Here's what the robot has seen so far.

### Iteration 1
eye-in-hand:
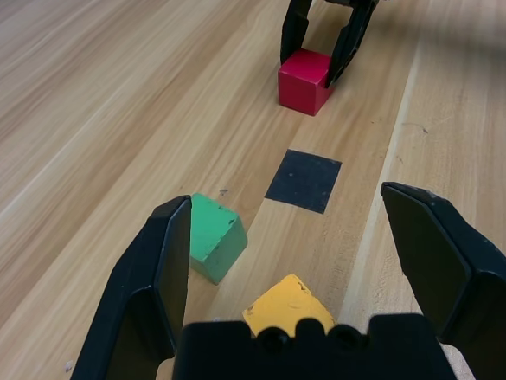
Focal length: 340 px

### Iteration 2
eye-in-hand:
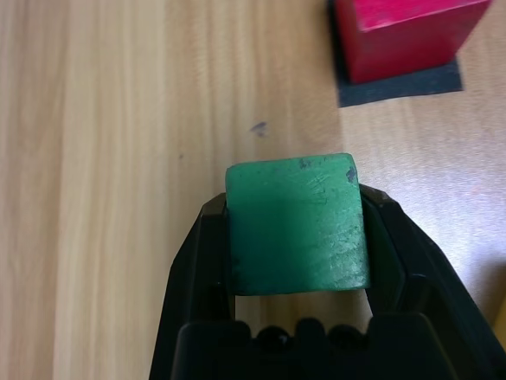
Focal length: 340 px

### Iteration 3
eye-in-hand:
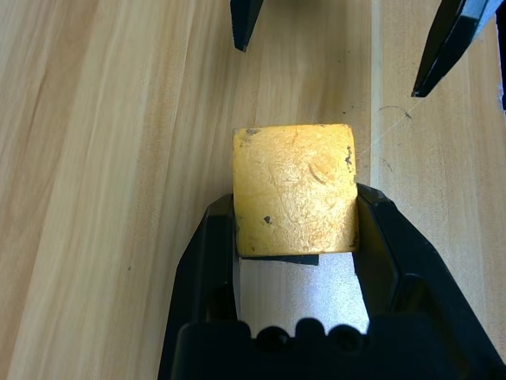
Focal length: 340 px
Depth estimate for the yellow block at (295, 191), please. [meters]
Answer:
0.109 m.
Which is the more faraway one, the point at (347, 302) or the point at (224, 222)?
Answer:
The point at (347, 302).
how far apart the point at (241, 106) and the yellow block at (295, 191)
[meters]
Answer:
0.155 m.
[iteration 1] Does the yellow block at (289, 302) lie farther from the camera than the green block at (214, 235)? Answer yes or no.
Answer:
No.
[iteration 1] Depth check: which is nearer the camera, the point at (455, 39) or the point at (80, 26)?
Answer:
The point at (455, 39).
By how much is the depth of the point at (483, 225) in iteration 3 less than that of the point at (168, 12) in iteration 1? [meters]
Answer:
0.258 m.
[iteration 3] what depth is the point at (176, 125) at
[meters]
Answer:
0.248 m.
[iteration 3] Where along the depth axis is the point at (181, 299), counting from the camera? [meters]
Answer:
0.080 m.
